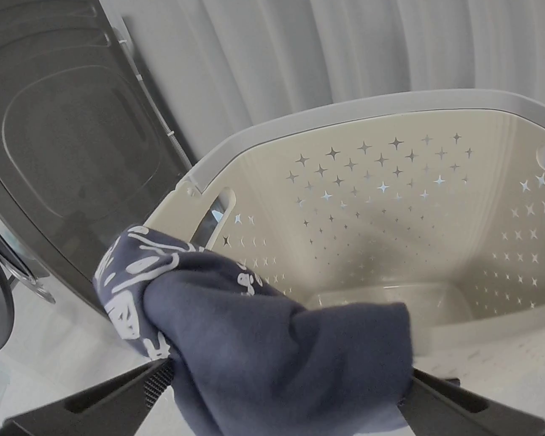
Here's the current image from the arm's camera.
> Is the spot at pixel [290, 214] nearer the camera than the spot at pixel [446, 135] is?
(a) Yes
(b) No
b
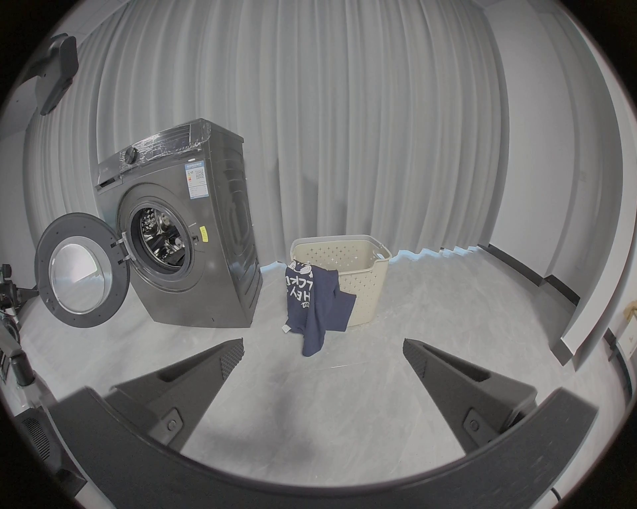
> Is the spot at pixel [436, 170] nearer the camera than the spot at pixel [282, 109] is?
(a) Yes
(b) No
b
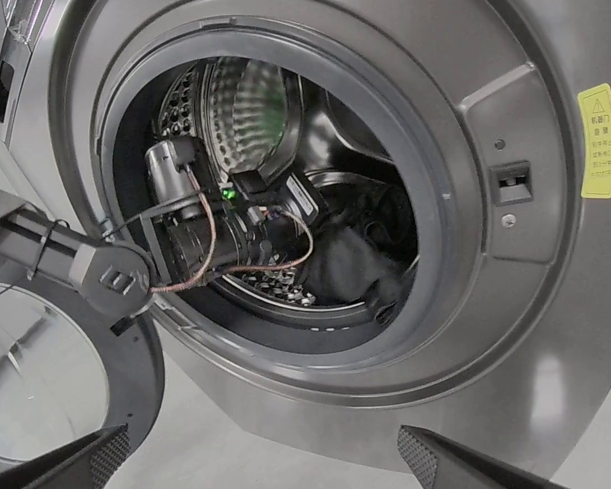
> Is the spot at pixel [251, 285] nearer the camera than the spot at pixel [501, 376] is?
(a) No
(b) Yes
a
